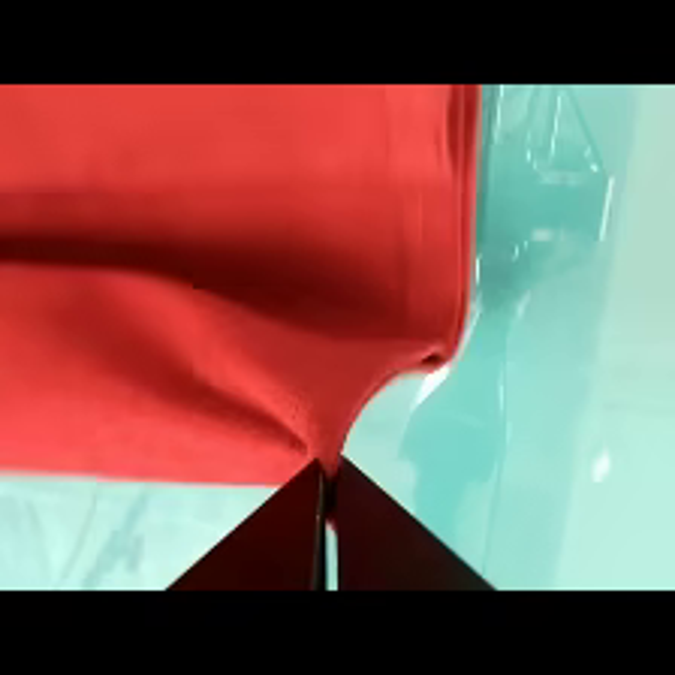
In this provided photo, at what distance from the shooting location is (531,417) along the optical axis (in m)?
0.283

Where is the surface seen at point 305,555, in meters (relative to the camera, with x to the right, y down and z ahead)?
(0.002, 0.031, 0.118)

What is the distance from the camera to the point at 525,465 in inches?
11.52

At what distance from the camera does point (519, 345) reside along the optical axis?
272 millimetres

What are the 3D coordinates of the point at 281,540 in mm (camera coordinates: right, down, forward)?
(-2, 29, 120)

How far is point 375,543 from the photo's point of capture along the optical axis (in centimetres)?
11.9

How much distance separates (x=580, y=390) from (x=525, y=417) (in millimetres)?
23

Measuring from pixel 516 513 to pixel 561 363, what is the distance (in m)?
0.073

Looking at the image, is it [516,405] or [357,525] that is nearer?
[357,525]

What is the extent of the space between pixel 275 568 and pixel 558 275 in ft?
0.633

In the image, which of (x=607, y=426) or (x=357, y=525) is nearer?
(x=357, y=525)

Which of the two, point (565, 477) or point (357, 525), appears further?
point (565, 477)

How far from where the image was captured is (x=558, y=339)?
0.268 m

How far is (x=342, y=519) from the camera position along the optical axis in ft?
0.444

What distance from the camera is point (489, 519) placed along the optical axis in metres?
0.307

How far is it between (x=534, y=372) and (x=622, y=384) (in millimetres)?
33

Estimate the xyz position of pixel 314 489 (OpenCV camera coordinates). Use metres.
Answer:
(0.005, 0.024, 0.145)

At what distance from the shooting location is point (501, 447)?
0.292 metres

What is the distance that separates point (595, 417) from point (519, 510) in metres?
0.053

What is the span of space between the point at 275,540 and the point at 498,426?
0.190m

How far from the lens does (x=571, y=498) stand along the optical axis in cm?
29.4
